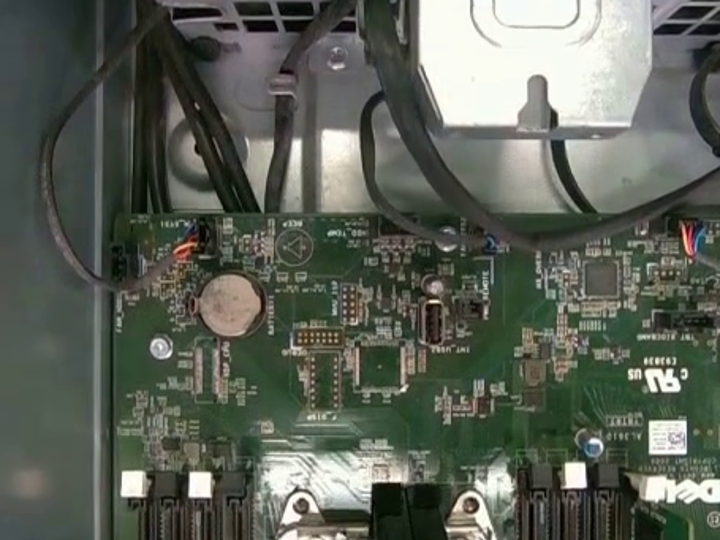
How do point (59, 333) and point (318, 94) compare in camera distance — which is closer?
point (59, 333)

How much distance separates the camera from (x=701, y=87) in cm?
19.7

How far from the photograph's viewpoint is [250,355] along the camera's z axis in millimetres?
208

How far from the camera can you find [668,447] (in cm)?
20.7

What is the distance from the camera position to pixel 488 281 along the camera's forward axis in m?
0.208

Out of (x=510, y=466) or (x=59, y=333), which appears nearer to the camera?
(x=59, y=333)

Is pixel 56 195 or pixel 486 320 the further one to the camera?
pixel 486 320

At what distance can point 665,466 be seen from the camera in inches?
8.15

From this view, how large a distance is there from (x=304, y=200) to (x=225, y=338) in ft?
0.181

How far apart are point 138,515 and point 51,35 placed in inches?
5.87

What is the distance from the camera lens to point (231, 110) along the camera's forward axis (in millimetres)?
226

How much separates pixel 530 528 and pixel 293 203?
13.6 centimetres

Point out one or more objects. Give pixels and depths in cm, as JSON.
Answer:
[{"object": "grey metal drive cage", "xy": [534, 7], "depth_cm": 12.7}, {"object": "round coin battery", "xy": [228, 306], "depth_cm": 20.3}]

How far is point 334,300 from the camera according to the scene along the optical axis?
0.209 metres

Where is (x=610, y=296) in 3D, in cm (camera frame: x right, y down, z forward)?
(8.3, 0.9, 20.8)

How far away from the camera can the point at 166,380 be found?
0.684 ft

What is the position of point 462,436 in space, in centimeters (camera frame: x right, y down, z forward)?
(3.4, 5.5, 20.8)

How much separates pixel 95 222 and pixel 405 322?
105 millimetres
